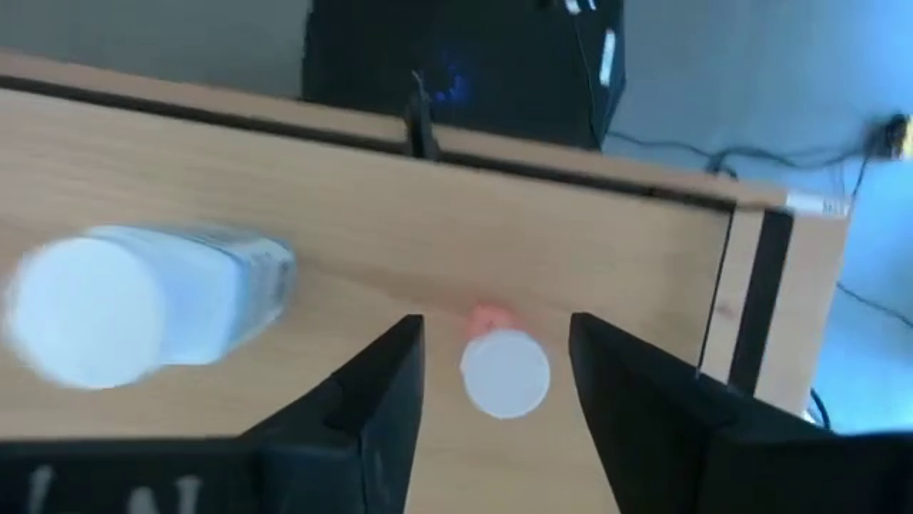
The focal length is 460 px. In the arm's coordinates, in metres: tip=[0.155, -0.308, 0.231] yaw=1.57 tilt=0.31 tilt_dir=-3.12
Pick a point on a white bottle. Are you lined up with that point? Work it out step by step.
White bottle: at (137, 299)
Where the gripper would land: (483, 289)
Gap right in the picture ≈ -0.090 m
Gap up in the picture ≈ 0.007 m (as if seen from straight overhead; perspective puts the point's pixel below the landing spot)
Picture right, in the arm's axes = (cos(yaw), sin(yaw)) = (cos(1.57), sin(1.57)) = (0.001, 1.000)
Picture up, in the arm's axes = (-sin(yaw), cos(yaw)) = (-1.000, 0.001)
Move = gap right × picture right + gap up × picture up = -0.090 × (0.001, 1.000) + 0.007 × (-1.000, 0.001) = (-0.007, -0.090) m
Goal = tip + move = (0.155, -0.308) + (-0.007, -0.090) = (0.148, -0.398) m
Length of the move = √((-0.007)² + (-0.090)²) = 0.090 m
Lined up (within 0.02 m)? 0.090 ≥ 0.02, so no
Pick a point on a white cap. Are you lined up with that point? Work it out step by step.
White cap: at (83, 294)
Where the gripper would land: (483, 289)
Gap right in the picture ≈ -0.103 m
Gap up in the picture ≈ 0.008 m
Picture right, in the arm's axes = (cos(yaw), sin(yaw)) = (cos(1.57), sin(1.57)) = (0.001, 1.000)
Picture up, in the arm's axes = (-sin(yaw), cos(yaw)) = (-1.000, 0.001)
Move = gap right × picture right + gap up × picture up = -0.103 × (0.001, 1.000) + 0.008 × (-1.000, 0.001) = (-0.008, -0.103) m
Goal = tip + move = (0.155, -0.308) + (-0.008, -0.103) = (0.147, -0.411) m
Length of the move = √((-0.008)² + (-0.103)²) = 0.103 m
Lined up (within 0.02 m)? 0.103 ≥ 0.02, so no
